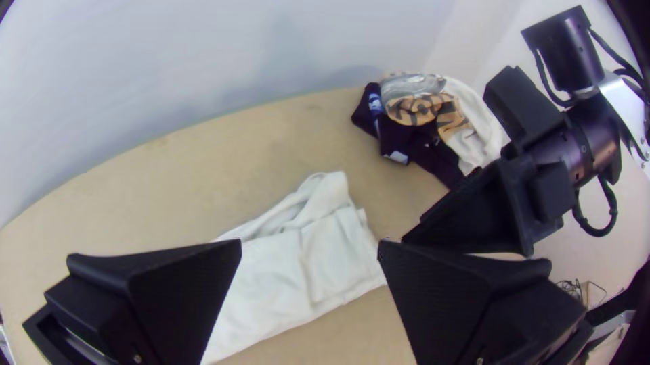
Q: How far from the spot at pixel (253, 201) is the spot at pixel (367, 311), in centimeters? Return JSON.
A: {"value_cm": 22.4}
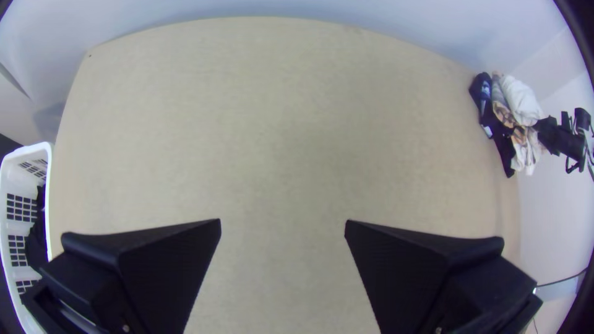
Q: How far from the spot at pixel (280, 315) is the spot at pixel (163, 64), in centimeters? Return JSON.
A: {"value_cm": 41.5}
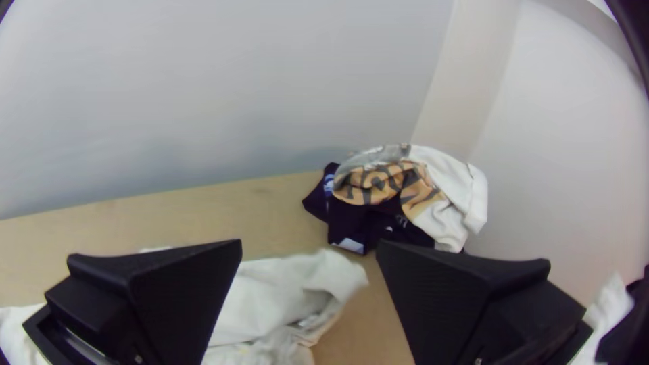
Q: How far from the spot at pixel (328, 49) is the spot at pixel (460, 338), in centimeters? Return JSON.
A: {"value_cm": 50.1}
